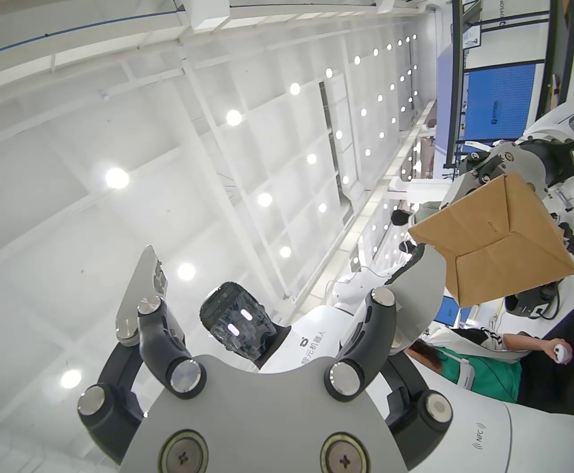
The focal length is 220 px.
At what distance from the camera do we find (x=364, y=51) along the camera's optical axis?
4916 mm

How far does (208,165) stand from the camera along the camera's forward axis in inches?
126.04

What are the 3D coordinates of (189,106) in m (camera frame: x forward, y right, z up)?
(2.920, -1.194, 1.664)

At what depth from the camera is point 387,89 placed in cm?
581.4

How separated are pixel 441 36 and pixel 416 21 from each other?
96.1 cm

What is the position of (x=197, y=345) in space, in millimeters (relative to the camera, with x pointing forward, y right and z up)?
(3642, -1364, -2011)

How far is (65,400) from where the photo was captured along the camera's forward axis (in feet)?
8.885

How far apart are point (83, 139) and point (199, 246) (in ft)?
6.326

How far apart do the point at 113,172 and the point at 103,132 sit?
1.535ft

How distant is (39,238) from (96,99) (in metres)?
1.735

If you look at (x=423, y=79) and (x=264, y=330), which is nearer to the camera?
(x=264, y=330)

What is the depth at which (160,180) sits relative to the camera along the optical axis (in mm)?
2926

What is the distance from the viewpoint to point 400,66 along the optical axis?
19.655 ft

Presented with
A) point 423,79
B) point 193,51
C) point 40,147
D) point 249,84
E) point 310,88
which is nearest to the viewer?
point 40,147

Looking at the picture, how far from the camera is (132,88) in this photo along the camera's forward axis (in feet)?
8.292

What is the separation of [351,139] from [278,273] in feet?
12.216

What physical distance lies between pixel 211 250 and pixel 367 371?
3.640 m

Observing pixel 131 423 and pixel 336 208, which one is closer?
pixel 131 423

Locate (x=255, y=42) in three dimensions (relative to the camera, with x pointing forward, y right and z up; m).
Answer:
(3.296, -0.327, 2.945)

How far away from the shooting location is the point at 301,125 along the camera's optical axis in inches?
163.25

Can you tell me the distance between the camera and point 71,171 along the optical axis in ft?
7.825

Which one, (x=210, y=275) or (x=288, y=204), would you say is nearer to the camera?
(x=210, y=275)

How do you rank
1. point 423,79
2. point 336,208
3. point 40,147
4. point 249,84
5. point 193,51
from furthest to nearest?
point 423,79 > point 336,208 > point 249,84 > point 193,51 > point 40,147
